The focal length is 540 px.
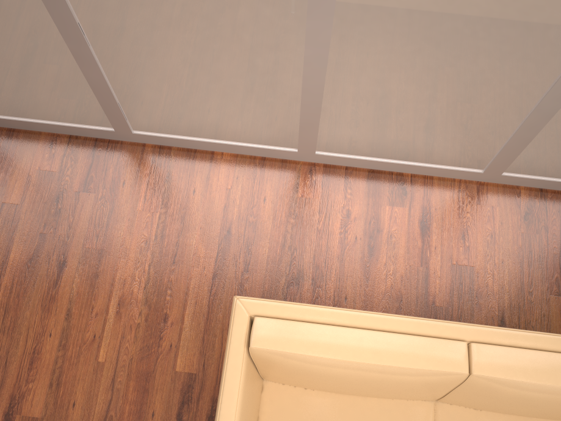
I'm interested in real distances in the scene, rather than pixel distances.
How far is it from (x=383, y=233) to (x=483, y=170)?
0.64 m

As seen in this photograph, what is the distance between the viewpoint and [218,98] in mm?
2638

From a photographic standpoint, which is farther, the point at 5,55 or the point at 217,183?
the point at 217,183

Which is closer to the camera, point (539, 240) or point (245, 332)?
point (245, 332)

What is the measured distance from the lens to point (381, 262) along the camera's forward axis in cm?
290

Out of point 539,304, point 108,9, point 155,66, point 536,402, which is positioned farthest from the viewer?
point 539,304

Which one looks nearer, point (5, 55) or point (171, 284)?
point (5, 55)

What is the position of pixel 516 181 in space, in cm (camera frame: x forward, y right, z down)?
(301, 131, -16)

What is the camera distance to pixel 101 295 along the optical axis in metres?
2.82

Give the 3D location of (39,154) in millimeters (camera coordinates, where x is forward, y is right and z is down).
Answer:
(3135, -1378, -315)

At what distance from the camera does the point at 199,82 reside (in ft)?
8.31

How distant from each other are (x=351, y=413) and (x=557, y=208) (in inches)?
67.8

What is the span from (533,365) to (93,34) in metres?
2.16

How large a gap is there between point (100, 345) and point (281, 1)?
186cm

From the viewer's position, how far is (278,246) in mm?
2931

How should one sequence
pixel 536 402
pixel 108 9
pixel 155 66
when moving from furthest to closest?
pixel 155 66
pixel 108 9
pixel 536 402

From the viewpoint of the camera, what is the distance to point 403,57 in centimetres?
220

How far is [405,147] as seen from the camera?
112 inches

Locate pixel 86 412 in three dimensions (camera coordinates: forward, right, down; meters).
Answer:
(2.60, -0.96, 1.00)

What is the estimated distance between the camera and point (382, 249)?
9.60ft

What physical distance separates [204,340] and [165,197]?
2.75 ft

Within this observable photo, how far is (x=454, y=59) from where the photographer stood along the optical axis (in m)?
2.18

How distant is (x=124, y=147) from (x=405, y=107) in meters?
1.61
